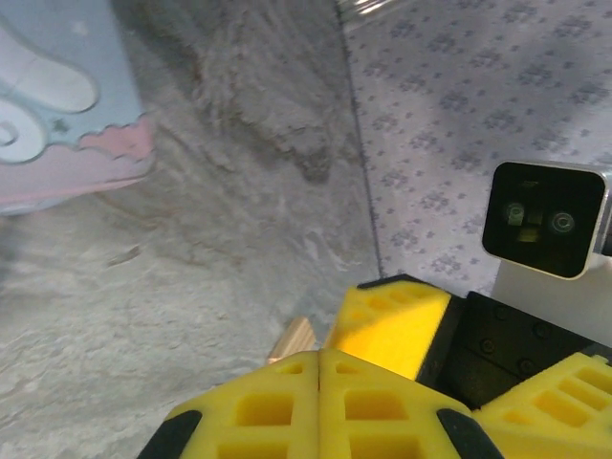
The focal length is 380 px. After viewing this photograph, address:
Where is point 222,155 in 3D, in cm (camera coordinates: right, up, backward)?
(-6.8, 6.2, -31.3)

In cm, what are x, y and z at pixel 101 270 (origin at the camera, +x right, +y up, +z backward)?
(-11.6, -2.3, -21.3)

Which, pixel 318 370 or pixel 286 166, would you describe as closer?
pixel 318 370

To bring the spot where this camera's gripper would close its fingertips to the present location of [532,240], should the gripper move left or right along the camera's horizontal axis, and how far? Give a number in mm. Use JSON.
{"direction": "right", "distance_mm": 81}

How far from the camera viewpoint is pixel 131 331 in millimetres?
219

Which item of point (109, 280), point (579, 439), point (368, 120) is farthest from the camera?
point (368, 120)

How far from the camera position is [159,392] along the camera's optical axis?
223 mm

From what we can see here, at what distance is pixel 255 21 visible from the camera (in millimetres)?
404

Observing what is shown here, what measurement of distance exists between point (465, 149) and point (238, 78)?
43.8 cm

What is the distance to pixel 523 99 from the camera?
60.1 cm

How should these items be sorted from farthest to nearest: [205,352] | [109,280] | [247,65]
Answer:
1. [247,65]
2. [205,352]
3. [109,280]

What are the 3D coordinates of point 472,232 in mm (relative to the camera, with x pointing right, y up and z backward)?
(279, -5, -616)

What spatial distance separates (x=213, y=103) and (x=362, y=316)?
25.4cm

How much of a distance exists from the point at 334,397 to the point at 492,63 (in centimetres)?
71.3

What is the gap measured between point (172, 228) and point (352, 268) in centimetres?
32.5

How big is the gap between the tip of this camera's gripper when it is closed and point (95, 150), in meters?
0.111

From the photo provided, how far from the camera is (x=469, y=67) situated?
2.116 ft

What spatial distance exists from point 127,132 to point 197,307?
146 millimetres

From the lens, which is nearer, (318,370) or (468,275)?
(318,370)

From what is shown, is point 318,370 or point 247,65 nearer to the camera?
point 318,370

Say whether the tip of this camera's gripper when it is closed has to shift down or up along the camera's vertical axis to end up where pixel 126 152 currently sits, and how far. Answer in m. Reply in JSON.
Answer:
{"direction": "up", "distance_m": 0.065}

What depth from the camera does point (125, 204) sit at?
23.5 cm

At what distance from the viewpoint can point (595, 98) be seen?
0.556m

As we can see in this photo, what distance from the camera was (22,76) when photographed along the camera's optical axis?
0.119 m

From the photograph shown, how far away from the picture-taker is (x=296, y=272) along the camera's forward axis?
39.3 centimetres

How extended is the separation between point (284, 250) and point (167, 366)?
173 millimetres

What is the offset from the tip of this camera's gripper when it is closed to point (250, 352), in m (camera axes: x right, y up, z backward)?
(-0.045, -0.064, -0.209)
